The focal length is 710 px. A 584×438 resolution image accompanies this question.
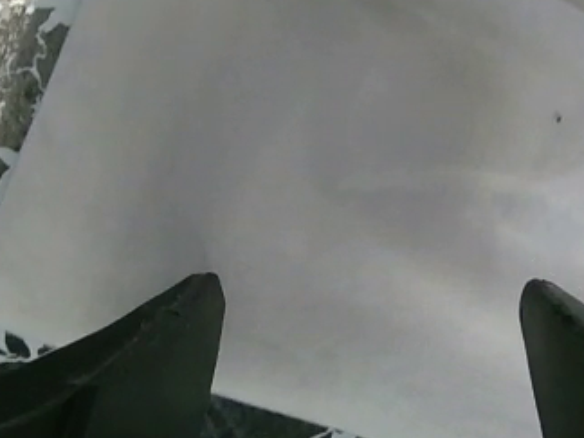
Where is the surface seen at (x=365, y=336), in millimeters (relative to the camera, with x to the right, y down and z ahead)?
(19, 30, 180)

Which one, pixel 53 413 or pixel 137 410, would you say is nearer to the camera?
pixel 53 413

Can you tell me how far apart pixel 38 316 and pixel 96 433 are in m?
0.084

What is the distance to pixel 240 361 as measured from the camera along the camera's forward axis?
0.587ft

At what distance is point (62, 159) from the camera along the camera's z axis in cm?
15.3

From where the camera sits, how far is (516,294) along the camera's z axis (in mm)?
179

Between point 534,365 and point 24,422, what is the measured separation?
3.96 inches

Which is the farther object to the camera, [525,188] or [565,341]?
[525,188]

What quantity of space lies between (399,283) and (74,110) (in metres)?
0.084

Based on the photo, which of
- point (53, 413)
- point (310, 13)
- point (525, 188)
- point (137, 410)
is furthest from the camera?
point (525, 188)

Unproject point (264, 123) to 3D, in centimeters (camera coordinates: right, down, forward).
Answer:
(-0.6, -2.1, 15.3)

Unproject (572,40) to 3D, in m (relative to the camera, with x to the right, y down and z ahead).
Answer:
(0.063, -0.040, 0.151)

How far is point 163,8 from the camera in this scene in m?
0.142

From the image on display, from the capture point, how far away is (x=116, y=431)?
9.8cm

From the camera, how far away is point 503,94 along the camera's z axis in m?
0.155

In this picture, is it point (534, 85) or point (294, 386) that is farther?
point (294, 386)

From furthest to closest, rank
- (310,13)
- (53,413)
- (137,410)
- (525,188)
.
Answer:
(525,188) > (310,13) > (137,410) > (53,413)

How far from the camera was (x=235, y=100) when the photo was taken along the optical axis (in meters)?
0.151

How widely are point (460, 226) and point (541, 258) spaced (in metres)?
0.025

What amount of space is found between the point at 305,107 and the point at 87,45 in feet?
0.148

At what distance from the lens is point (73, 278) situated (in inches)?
6.49

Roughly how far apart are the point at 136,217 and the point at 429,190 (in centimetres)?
6.7

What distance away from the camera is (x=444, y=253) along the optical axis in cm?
17.1
